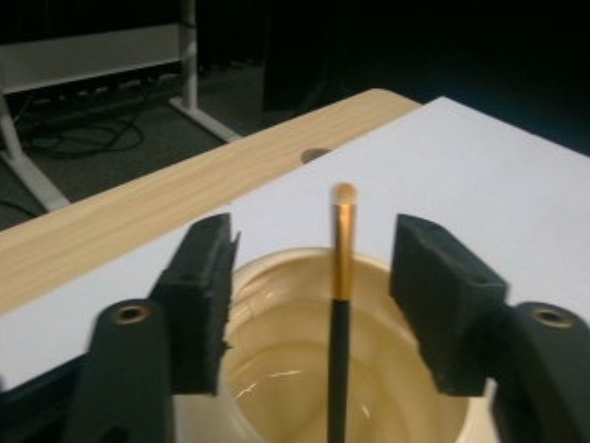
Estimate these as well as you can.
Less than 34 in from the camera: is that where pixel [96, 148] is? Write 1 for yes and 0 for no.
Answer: 0
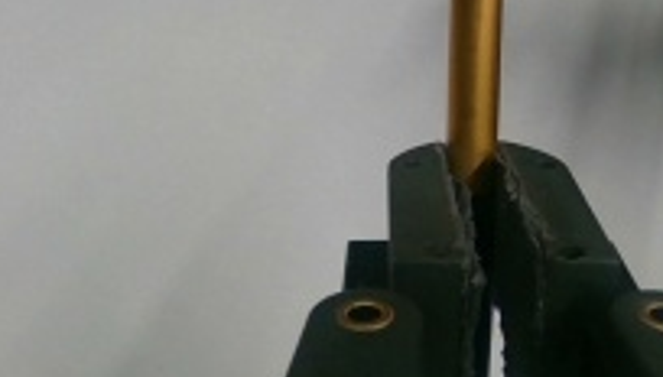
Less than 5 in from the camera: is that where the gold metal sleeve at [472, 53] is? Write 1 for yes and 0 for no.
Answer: 1
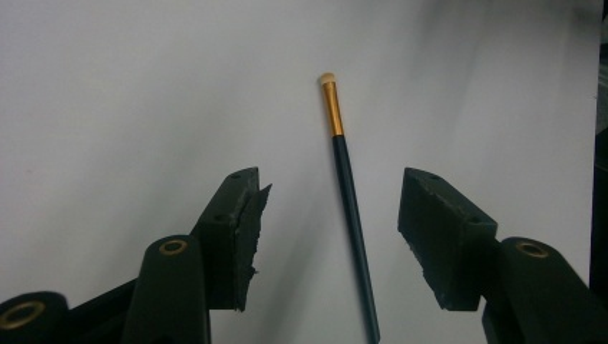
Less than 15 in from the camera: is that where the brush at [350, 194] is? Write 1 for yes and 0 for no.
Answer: 1
